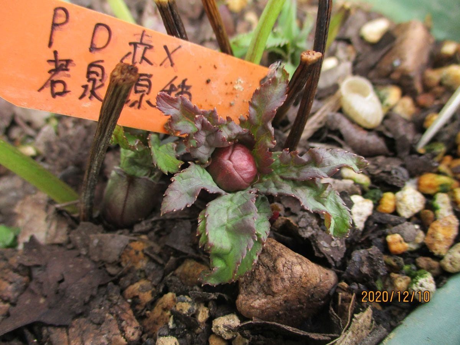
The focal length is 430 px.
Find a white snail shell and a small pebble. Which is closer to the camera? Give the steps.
White snail shell: pixel (361, 102), depth ≈ 13.0 cm
Small pebble: pixel (409, 234), depth ≈ 10.5 cm
Compare the depths: 10.5 < 13.0
Answer: small pebble
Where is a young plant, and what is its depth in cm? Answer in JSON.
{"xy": [248, 176], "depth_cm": 9.6}
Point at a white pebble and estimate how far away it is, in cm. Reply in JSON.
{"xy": [360, 210], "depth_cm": 10.9}
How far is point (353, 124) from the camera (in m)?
0.131
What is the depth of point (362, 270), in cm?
9.7
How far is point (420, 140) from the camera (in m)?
0.128
